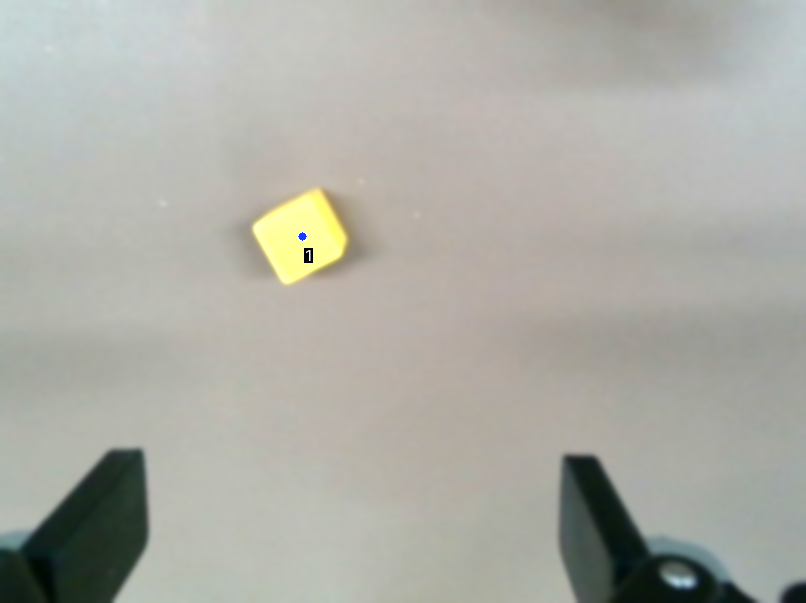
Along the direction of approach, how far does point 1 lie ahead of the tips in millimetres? around 348 millimetres
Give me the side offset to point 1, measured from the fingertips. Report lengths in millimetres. left: 61 millimetres
